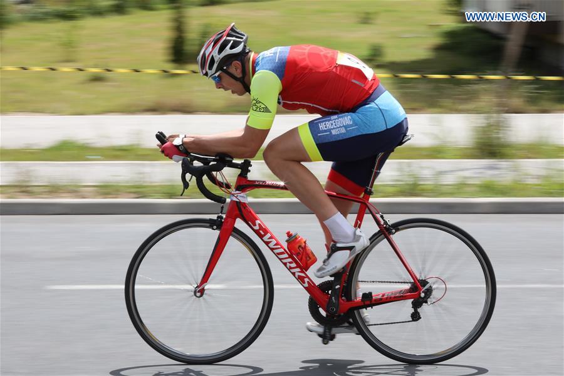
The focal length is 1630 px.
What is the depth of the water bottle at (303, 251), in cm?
902.3
